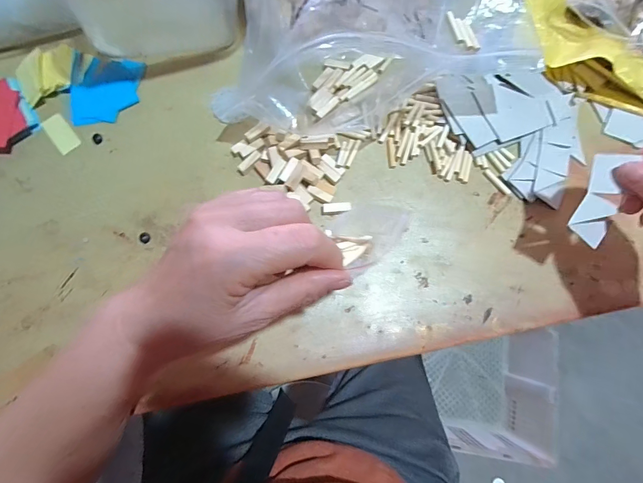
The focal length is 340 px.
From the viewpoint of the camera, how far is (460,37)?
28.1cm

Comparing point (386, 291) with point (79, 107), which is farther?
point (79, 107)

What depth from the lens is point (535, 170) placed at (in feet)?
1.085

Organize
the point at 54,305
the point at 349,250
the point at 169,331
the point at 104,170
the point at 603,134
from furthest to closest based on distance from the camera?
the point at 603,134
the point at 104,170
the point at 54,305
the point at 349,250
the point at 169,331

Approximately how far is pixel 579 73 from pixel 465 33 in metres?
0.161

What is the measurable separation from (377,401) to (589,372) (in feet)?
3.013

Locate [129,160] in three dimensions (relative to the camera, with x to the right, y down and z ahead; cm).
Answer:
(-18.7, -7.9, 31.7)

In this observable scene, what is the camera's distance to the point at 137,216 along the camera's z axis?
1.001ft

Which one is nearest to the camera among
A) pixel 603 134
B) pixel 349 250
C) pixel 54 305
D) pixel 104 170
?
pixel 349 250

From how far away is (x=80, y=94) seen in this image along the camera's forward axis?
33.3 cm

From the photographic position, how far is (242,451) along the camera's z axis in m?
0.395

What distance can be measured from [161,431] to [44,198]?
30.8 cm

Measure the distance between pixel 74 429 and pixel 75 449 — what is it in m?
0.022

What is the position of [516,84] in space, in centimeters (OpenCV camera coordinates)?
(18.8, -15.1, 33.9)

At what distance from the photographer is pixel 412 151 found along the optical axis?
1.078 feet

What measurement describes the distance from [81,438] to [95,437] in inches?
0.47

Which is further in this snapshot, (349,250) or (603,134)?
(603,134)

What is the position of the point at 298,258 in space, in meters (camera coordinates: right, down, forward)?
(-0.012, 0.008, 0.165)

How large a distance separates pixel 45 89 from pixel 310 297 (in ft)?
1.201

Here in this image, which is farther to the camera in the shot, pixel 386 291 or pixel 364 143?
pixel 364 143

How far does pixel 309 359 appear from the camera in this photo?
0.279 metres

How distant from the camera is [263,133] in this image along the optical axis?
1.052 ft

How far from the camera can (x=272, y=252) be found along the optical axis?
0.526ft
